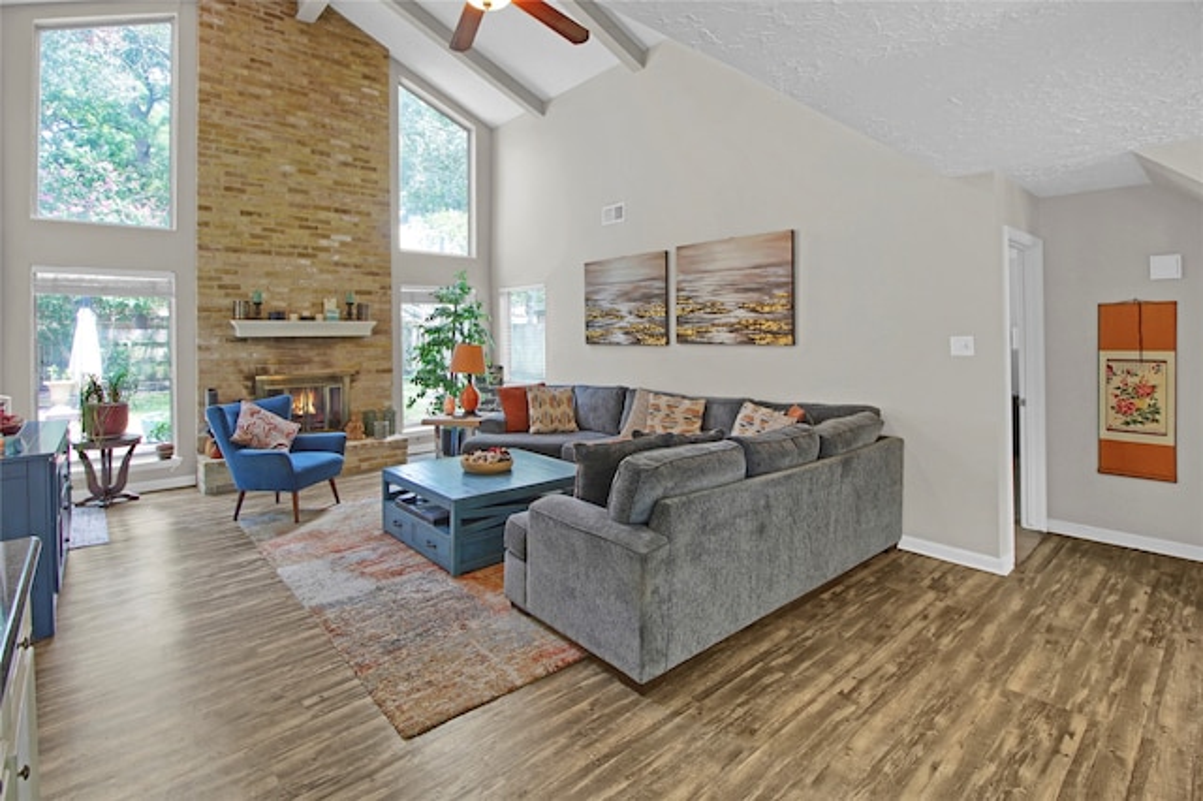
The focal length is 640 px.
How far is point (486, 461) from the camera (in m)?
4.180
